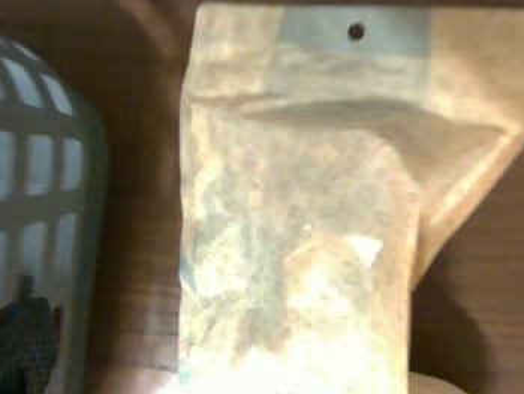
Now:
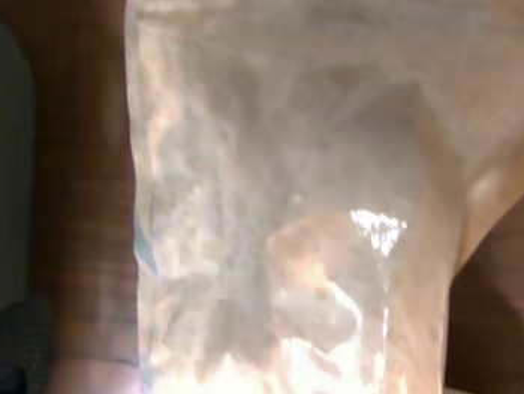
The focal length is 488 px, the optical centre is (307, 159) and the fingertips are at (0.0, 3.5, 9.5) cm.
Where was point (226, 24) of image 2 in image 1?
[257, 107]
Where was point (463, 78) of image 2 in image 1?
[418, 143]
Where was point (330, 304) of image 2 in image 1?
[330, 303]
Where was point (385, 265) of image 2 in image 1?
[369, 273]
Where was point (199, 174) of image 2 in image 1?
[234, 214]
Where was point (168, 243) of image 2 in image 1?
[207, 267]
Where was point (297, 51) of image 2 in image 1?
[307, 126]
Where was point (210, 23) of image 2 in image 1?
[245, 105]
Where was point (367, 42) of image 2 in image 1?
[355, 120]
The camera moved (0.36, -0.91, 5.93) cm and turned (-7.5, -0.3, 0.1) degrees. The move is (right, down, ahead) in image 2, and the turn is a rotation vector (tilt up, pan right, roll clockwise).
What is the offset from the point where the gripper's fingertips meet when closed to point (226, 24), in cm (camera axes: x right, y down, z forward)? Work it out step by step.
Same point in image 1: (257, 107)
Lens distortion: small
Without the rotation = (257, 107) rotated by (7.5, 0.3, -0.1) degrees = (258, 41)
Parallax in x = 258 - 226 = 32 px
Pixels from centre = 258 - 307 = -49 px
Depth = (focal length · move right - pixels from centre · move ahead) / parallax = (488 · 0.36 - (-49) · 5.93) / 32 = (175.68 - (-290.57)) / 32 = 466.25 / 32 = 14.6 cm
Right of the camera = (x - centre x) · depth / focal length = (226 - 307) · 14.6 / 488 = -2.4 cm
Down from the camera = (y - centre y) · depth / focal length = (24 - 159) · 14.6 / 488 = -4.0 cm
Offset = (right, down, depth) - fingertips = (-2.4, -4.0, 14.6) - (0.0, 3.5, 9.5) = (-2.4, -7.5, 5.1) cm
Between the fingers? no
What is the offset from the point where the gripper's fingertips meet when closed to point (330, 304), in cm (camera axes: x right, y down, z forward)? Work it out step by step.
Same point in image 1: (330, 303)
Lens distortion: small
Without the rotation = (330, 303) rotated by (7.5, 0.3, -0.1) degrees = (332, 236)
Parallax in y = 236 - 304 = -68 px
Pixels from centre = 236 - 159 = 77 px
Depth = (focal length · move down - pixels from centre · move ahead) / parallax = (488 · (-0.91) - 77 · 5.93) / (-68) = (-444.08 - 456.61) / (-68) = -900.69 / (-68) = 13.2 cm
Right of the camera = (x - centre x) · depth / focal length = (330 - 307) · 13.2 / 488 = 0.6 cm
Down from the camera = (y - centre y) · depth / focal length = (304 - 159) · 13.2 / 488 = 3.9 cm
Offset = (right, down, depth) - fingertips = (0.6, 3.9, 13.2) - (0.0, 3.5, 9.5) = (0.6, 0.4, 3.7) cm
Between the fingers? no
